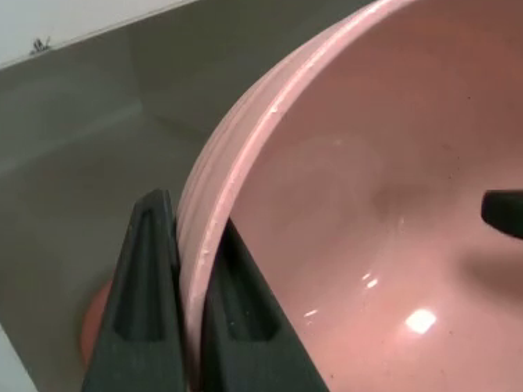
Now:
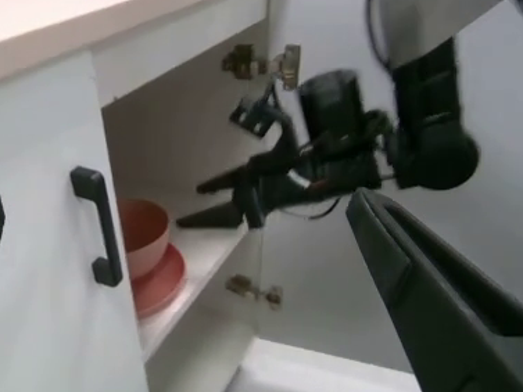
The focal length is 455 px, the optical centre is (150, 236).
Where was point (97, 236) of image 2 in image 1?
out of view
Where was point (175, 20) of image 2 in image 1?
out of view
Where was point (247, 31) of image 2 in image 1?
out of view
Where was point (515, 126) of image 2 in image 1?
out of view
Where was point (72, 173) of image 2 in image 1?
out of view
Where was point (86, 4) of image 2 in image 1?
out of view
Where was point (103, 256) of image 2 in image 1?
out of view
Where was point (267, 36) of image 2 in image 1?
out of view
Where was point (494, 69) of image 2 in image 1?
out of view
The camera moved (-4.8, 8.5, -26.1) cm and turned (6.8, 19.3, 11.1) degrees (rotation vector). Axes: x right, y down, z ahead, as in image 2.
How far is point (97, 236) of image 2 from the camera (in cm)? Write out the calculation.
In image 1: out of view, so can't triangulate
Depth by eye ≈ 33.4 cm
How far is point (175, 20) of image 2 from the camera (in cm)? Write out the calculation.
In image 1: out of view, so can't triangulate
Depth by eye ≈ 35.4 cm
